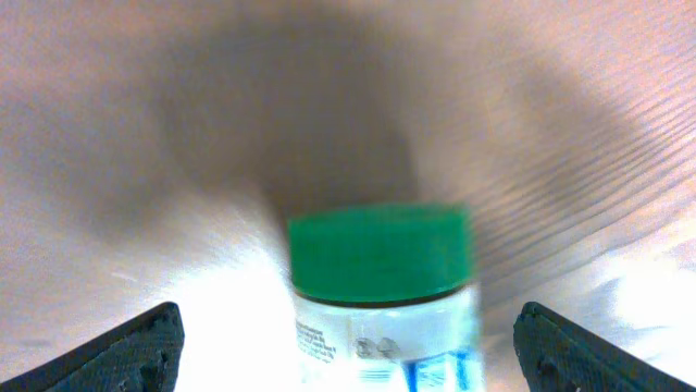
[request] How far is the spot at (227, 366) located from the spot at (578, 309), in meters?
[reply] 0.188
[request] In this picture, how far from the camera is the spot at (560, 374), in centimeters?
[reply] 7.7
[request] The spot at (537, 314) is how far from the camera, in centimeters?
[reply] 8.6
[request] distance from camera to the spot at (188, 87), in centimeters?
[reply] 14.9
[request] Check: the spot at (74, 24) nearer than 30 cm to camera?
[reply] Yep.
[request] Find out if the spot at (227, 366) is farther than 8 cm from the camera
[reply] Yep.
